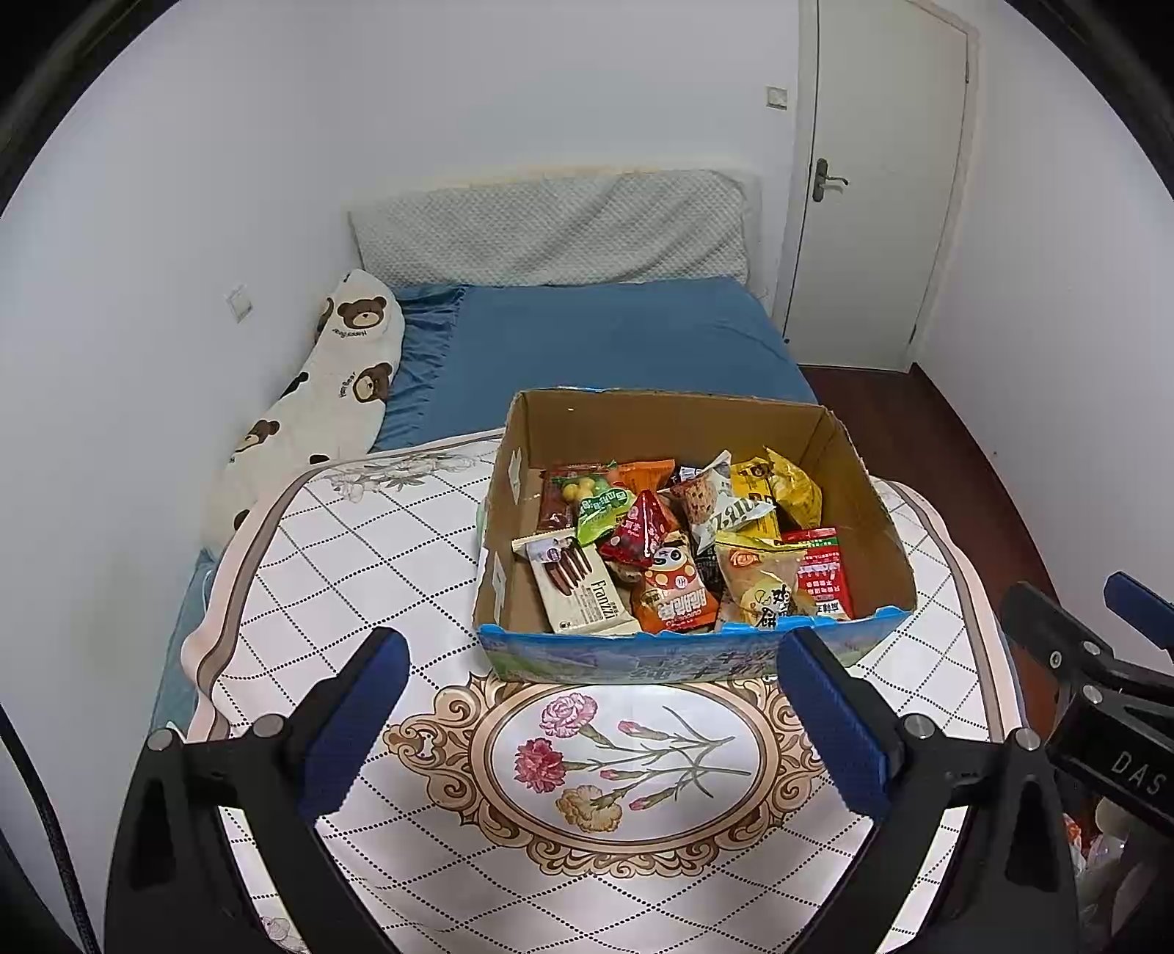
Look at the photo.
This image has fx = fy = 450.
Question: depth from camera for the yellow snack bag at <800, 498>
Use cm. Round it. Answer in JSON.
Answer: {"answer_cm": 41}

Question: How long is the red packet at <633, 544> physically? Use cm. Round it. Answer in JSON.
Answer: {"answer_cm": 6}

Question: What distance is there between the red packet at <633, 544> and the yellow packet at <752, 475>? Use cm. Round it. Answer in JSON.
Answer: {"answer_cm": 18}

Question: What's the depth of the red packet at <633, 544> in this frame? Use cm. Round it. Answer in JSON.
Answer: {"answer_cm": 38}

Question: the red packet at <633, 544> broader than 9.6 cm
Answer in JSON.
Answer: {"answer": false}

